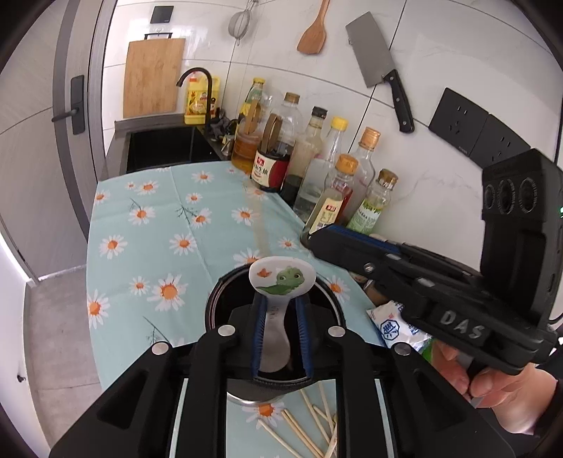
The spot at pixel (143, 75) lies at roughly 57.9 centimetres from the camera.
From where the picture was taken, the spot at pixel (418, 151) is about 30.8 centimetres away.
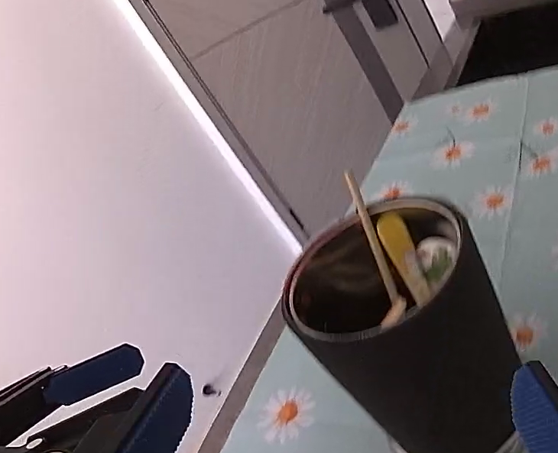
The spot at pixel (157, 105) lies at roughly 165.9 centimetres from the camera.
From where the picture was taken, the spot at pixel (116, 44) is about 153.8 centimetres away.
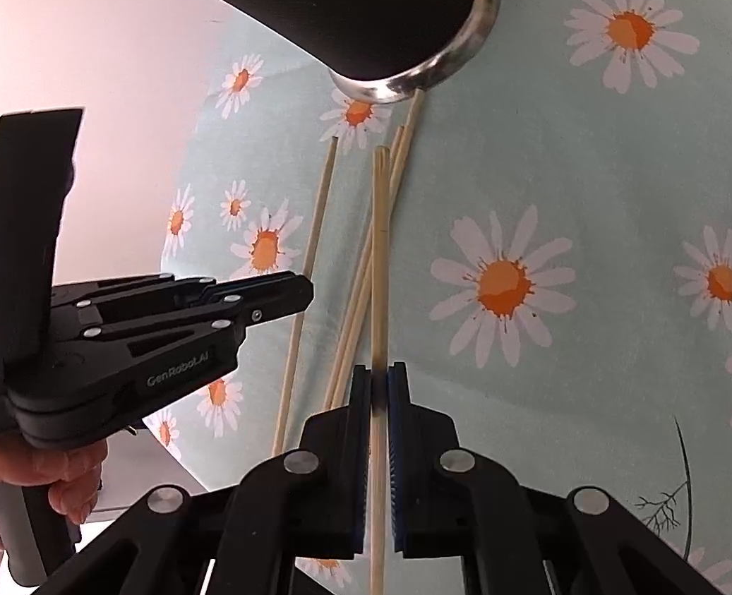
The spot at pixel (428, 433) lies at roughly 9.4 centimetres from the camera.
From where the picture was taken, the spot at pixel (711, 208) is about 12.2 centimetres away.
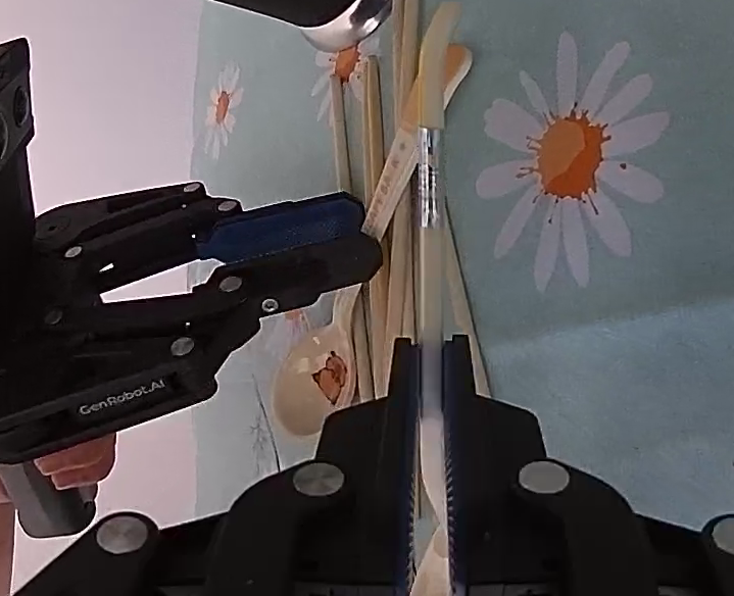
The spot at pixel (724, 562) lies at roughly 6.3 centimetres from the camera.
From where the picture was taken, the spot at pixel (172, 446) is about 144.6 centimetres away.
